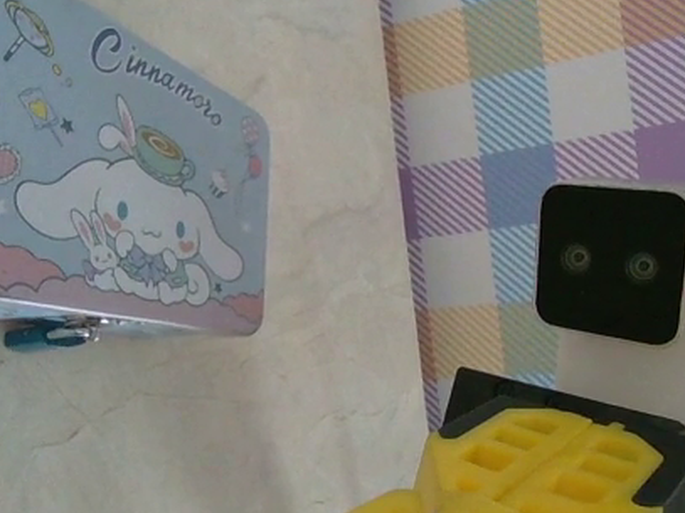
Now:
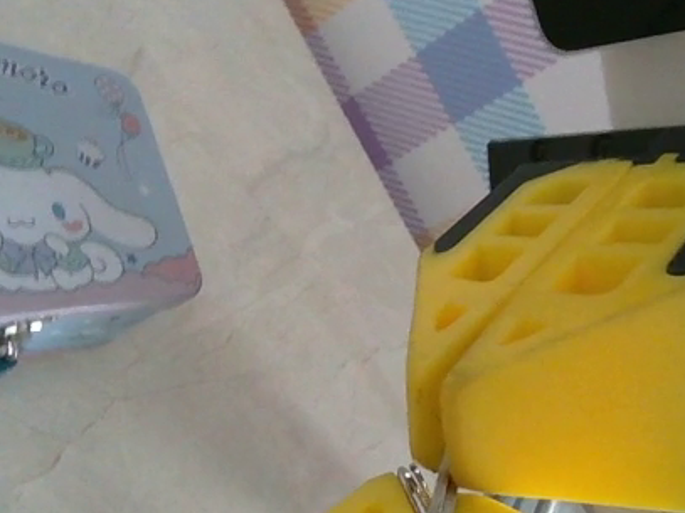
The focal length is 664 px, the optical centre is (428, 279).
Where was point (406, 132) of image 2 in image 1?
[444, 218]
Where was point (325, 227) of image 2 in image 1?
[350, 284]
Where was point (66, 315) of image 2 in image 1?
[153, 323]
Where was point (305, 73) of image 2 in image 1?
[381, 137]
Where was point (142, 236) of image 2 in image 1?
[231, 269]
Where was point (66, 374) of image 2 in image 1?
[108, 357]
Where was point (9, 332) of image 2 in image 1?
[101, 322]
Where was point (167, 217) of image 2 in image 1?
[255, 258]
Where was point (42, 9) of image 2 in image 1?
[202, 19]
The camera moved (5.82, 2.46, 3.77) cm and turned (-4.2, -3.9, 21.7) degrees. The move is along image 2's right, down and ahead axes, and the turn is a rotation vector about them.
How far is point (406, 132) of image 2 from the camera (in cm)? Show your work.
Match in image 1: (444, 218)
Lens distortion: small
With the camera's turn undone = (444, 218) rotated by (4.2, 3.9, -21.7) degrees = (455, 159)
Disparity in x = 455 - 406 = 49 px
Pixels from centre = 455 - 428 = 27 px
Depth = (focal length * move right - pixels from centre * move ahead) / disparity = (664 * 5.82 - 27 * 3.77) / 49 = (3864.48 - 101.79) / 49 = 3762.69 / 49 = 76.8 cm
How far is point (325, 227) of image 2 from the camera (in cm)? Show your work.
Match in image 1: (350, 284)
Lens distortion: small
With the camera's turn undone = (350, 284) rotated by (4.2, 3.9, -21.7) degrees = (393, 256)
Disparity in x = 393 - 325 = 68 px
Pixels from centre = 393 - 428 = -35 px
Depth = (focal length * move right - pixels from centre * move ahead) / disparity = (664 * 5.82 - (-35) * 3.77) / 68 = (3864.48 - (-131.95)) / 68 = 3996.43 / 68 = 58.8 cm
